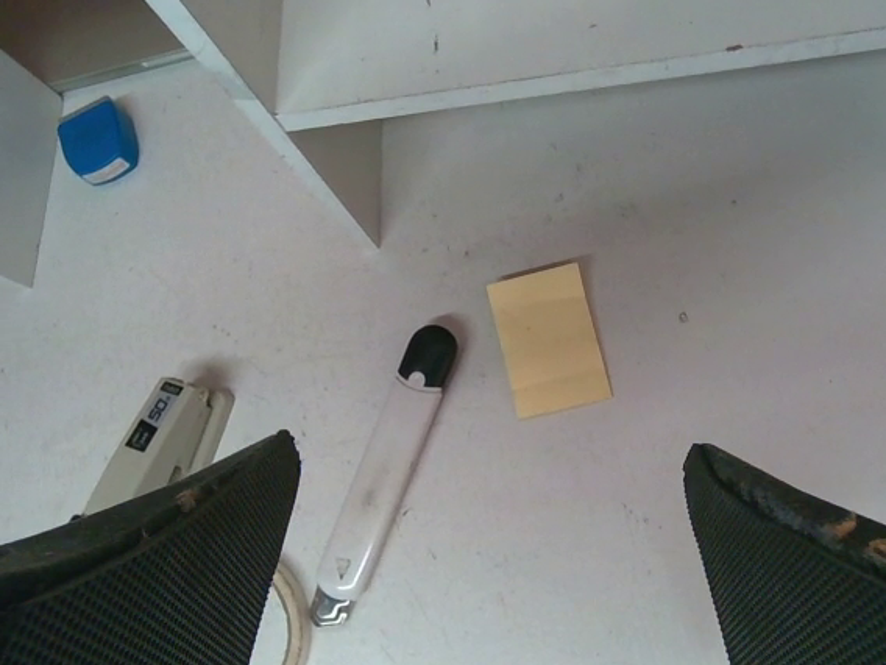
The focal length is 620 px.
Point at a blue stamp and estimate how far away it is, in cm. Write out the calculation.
Position in the image: (99, 138)
Edge pixels: (82, 108), (118, 179)
Apparent size = sqrt((118 - 82)^2 + (179 - 108)^2) = 80 px
Actual size: about 5.2 cm
Depth = focal length * actual size / apparent size = 620 * 5.2 / 80 = 40.3 cm
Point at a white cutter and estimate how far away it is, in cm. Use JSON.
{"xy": [382, 469], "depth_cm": 32.3}
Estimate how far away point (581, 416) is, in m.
0.33
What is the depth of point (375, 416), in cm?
34.6
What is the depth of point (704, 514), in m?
0.14
